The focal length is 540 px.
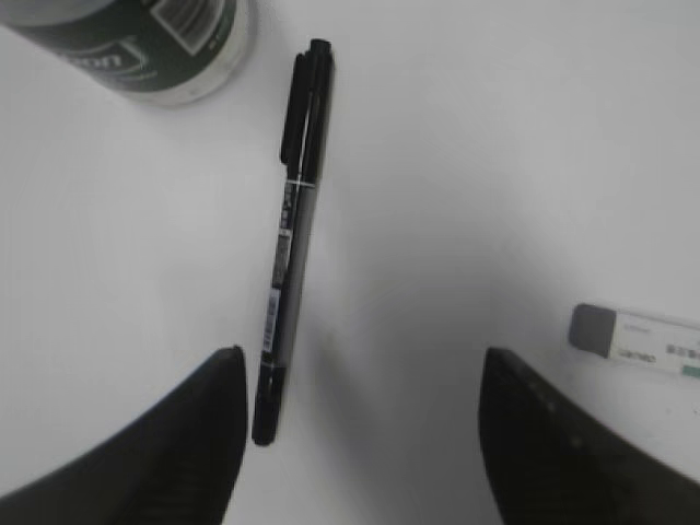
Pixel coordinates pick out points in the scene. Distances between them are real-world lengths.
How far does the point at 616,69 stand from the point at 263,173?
128 millimetres

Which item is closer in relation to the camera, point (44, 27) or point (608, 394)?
point (44, 27)

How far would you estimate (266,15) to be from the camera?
19.1cm

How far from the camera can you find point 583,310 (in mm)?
186

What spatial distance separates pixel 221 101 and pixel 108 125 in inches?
1.62

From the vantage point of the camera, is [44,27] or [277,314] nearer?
[44,27]

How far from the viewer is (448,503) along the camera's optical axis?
7.49 inches

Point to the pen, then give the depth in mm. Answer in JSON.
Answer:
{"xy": [290, 235], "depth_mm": 182}

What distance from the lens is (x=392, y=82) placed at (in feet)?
0.623

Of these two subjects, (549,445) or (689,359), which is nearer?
(549,445)

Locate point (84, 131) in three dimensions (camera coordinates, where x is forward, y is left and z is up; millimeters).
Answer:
(193, 94, 40)

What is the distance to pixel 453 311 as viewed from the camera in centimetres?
19.0

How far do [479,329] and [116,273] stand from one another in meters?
0.130

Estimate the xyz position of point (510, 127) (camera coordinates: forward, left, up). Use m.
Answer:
(0.189, -0.056, 0.041)

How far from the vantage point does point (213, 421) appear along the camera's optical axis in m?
0.096

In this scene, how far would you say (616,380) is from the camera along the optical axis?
0.188m

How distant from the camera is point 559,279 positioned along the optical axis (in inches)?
7.42
